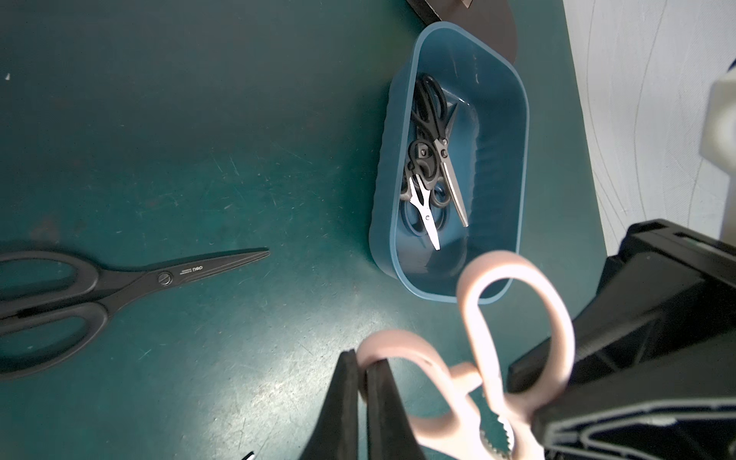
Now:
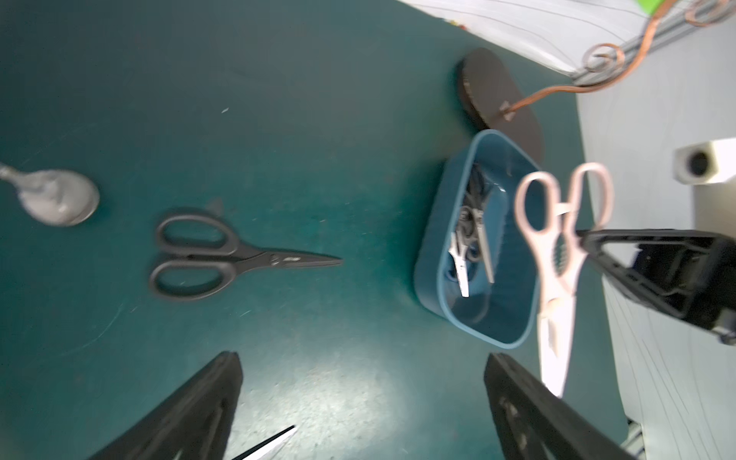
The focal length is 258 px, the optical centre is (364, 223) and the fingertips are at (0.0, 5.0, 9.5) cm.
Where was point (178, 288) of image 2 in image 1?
[28, 356]
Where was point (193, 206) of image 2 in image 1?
[9, 238]
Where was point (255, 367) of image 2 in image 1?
[178, 412]
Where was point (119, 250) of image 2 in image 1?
out of view
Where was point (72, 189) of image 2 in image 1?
out of view
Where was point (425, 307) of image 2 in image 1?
[389, 276]
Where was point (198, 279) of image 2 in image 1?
[54, 335]
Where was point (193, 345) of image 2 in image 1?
[79, 415]
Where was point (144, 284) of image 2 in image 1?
out of view
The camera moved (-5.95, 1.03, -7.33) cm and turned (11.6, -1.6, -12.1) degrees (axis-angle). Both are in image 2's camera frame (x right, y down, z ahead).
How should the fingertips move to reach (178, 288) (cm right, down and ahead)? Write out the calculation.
Same point in image 1: (28, 356)
Lens distortion: small
Without the rotation = (28, 356) rotated by (-11.6, 1.6, 12.1) degrees = (-13, 340)
Shift in x = -13 - 178 = -191 px
Pixels from centre = -13 - 364 = -377 px
Depth = (focal length * move right - pixels from centre * move ahead) / shift = (258 * (-5.95) - (-377) * (-7.33)) / (-191) = (-1535.1 - 2763.41) / (-191) = -4298.51 / (-191) = 22.5 cm
Right of the camera: about -16.2 cm
Down from the camera: about 5.4 cm
Offset = (right, down, depth) - fingertips = (-16.2, 5.4, 22.5) - (0.0, 5.0, 9.5) = (-16.2, 0.4, 13.0) cm
Is that point where the fingertips would close? no
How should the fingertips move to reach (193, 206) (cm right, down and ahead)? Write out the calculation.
Same point in image 1: (9, 238)
Lens distortion: small
Without the rotation = (9, 238) rotated by (-11.6, 1.6, 12.1) degrees = (27, 217)
Shift in x = 27 - 193 = -166 px
Pixels from centre = 27 - 364 = -337 px
Depth = (focal length * move right - pixels from centre * move ahead) / shift = (258 * (-5.95) - (-337) * (-7.33)) / (-166) = (-1535.1 - 2470.21) / (-166) = -4005.31 / (-166) = 24.1 cm
Right of the camera = (x - centre x) * depth / focal length = (193 - 364) * 24.1 / 258 = -16.0 cm
Down from the camera = (y - centre y) * depth / focal length = (206 - 223) * 24.1 / 258 = -1.6 cm
Offset = (right, down, depth) - fingertips = (-16.0, -1.6, 24.1) - (0.0, 5.0, 9.5) = (-16.0, -6.6, 14.6) cm
Is that point where the fingertips would close? no
